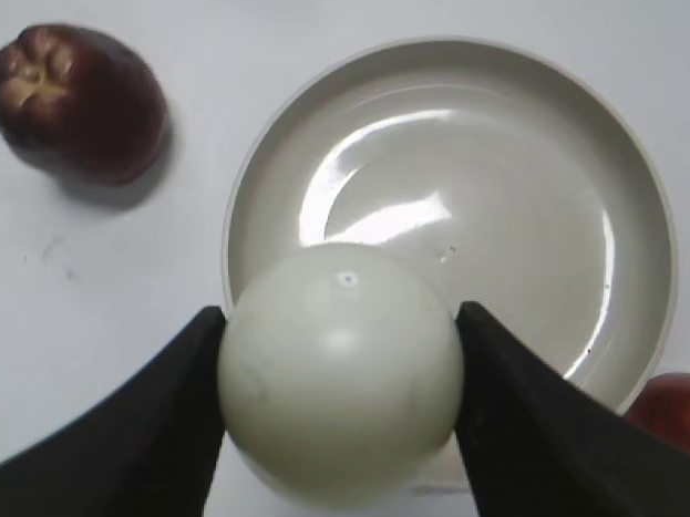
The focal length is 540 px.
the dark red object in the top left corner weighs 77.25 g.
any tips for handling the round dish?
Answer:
grip it gently by the rim and keep it level so it doesn't slip or chip.
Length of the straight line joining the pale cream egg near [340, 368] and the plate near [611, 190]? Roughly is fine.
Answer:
From the pale cream egg near [340, 368] to the plate near [611, 190] it is 21 centimetres.
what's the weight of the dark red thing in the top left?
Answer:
it weighs 77.25 g.
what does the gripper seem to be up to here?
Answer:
moving a pale round object
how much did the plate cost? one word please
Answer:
unknown
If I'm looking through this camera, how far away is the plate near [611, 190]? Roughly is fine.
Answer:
The distance between the lens and the plate near [611, 190] is 26 centimetres.
